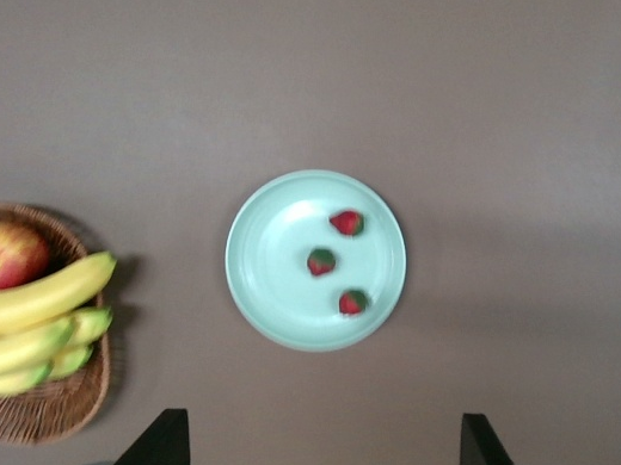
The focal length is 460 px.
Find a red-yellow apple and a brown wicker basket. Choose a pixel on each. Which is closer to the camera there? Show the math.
Red-yellow apple: pixel (5, 254), depth ≈ 46.0 cm
Brown wicker basket: pixel (41, 409), depth ≈ 55.0 cm
Depths: 46.0 < 55.0
Closer: red-yellow apple
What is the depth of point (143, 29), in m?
0.49
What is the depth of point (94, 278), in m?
0.47
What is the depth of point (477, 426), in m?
0.14
